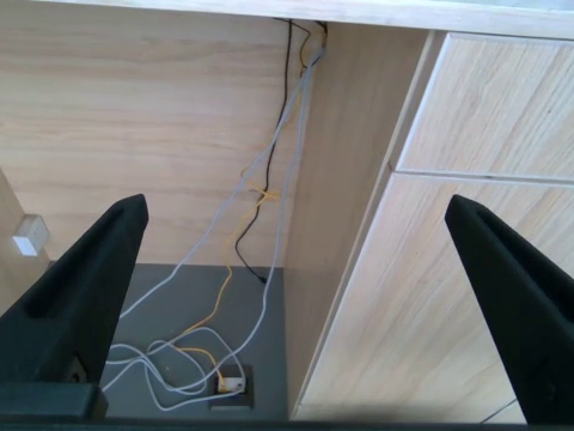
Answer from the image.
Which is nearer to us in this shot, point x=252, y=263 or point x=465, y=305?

Point x=465, y=305.

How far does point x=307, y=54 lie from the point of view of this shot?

75.5 cm.

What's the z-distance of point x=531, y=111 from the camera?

34.5 cm.

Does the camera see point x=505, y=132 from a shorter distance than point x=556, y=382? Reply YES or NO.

NO.

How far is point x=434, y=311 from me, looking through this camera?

58.7 cm.

